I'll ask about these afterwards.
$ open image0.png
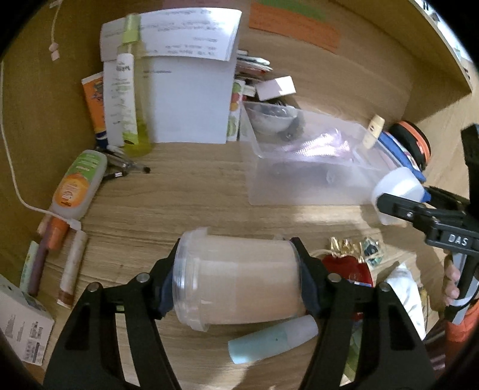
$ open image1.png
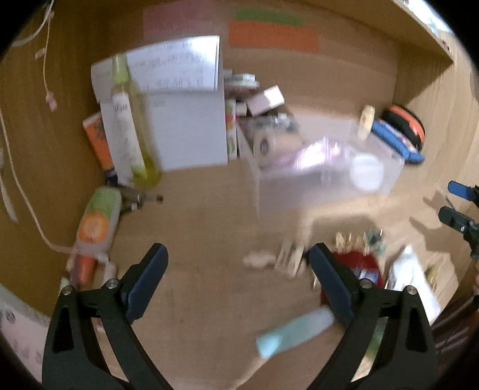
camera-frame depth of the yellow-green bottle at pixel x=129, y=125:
0.212 m
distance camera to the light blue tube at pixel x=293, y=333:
0.117 m
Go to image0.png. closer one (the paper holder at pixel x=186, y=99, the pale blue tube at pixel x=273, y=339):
the pale blue tube
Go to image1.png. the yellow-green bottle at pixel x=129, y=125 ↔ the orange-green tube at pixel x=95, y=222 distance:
0.139 m
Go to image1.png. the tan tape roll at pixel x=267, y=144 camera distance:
0.283 m
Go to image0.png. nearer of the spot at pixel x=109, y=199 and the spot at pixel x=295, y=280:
the spot at pixel x=295, y=280
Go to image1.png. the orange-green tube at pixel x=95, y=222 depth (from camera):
0.188 m
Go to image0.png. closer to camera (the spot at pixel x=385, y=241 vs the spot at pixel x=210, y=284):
the spot at pixel x=210, y=284
